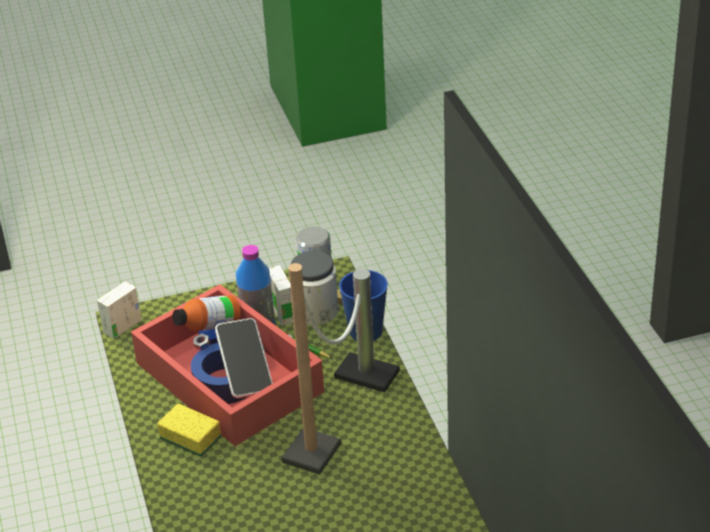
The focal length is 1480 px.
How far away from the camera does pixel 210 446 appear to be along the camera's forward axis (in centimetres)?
253.7

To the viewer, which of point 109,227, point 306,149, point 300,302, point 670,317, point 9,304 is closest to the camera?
point 300,302

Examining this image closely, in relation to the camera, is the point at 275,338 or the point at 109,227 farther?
the point at 109,227

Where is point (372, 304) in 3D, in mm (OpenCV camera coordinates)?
(31, 70, 2674)

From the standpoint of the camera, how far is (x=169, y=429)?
252.8 centimetres

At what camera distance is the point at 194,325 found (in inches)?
105.18

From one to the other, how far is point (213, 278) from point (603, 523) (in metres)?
1.82

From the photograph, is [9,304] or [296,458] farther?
[9,304]

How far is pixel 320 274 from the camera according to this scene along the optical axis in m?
2.72

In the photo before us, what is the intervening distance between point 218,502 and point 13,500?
114.2 centimetres

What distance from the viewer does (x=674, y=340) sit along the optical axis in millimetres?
3745

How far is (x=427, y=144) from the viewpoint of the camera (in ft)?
14.87

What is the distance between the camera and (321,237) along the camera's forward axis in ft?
9.19

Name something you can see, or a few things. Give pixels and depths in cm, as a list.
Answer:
- nut [200,340]: 267.6 cm
- bottle [255,283]: 269.9 cm

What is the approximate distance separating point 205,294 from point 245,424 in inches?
12.81

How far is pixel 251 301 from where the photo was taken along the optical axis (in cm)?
272.3

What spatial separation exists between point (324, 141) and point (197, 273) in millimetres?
722

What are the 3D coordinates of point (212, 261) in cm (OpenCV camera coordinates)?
(-39.5, -1.4, 411.2)
